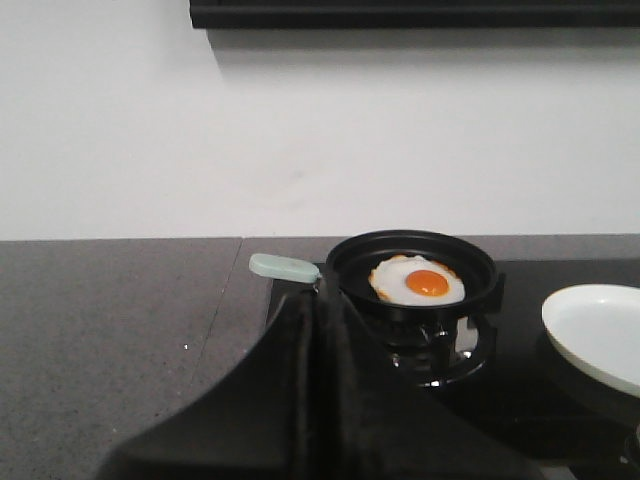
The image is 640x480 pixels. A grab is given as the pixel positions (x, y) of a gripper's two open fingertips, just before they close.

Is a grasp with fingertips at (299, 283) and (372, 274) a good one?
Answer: No

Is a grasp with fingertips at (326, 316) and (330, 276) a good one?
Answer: No

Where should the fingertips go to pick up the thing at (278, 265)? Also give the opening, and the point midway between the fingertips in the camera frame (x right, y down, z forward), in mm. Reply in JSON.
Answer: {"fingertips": [[246, 291], [325, 280]], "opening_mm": 74, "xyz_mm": [-32, 62, 450]}

